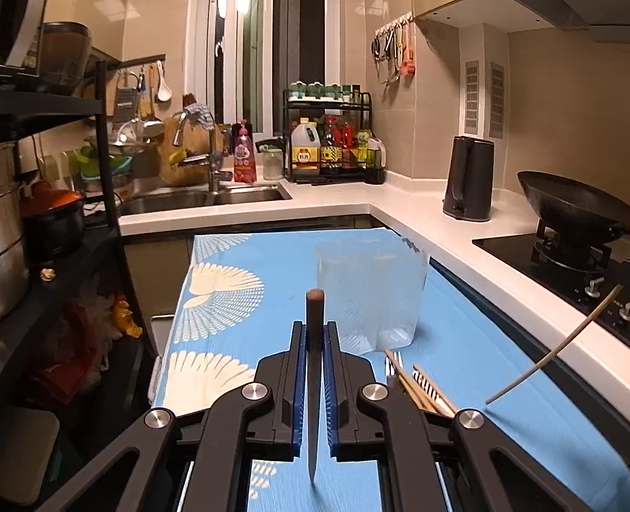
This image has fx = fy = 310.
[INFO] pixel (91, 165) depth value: 39.3 inches
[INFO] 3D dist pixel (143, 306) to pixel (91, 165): 24.9 inches
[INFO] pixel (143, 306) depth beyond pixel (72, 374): 16.6 inches
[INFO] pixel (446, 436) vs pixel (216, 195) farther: Pixel (216, 195)
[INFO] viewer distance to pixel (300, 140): 50.3 inches
